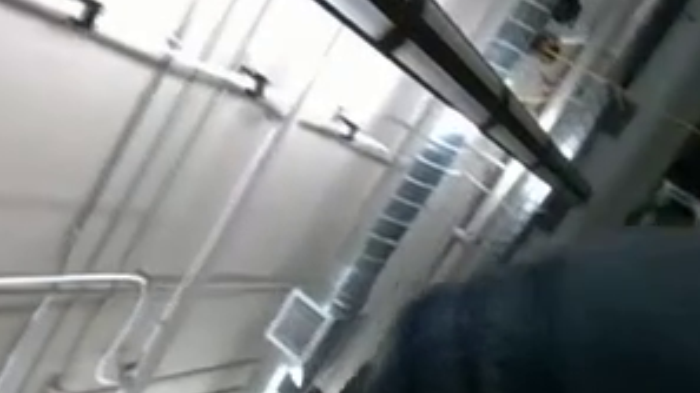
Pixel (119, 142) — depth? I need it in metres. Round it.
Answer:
It's about 2.75 metres away.
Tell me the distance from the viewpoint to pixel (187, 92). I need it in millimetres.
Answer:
Estimated at 2902 millimetres.
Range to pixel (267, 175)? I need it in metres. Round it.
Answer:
Its depth is about 3.58 metres.
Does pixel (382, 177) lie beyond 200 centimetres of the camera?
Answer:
yes
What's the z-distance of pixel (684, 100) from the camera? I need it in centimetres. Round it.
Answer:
Its depth is about 509 centimetres.
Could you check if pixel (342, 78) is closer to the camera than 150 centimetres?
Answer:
no
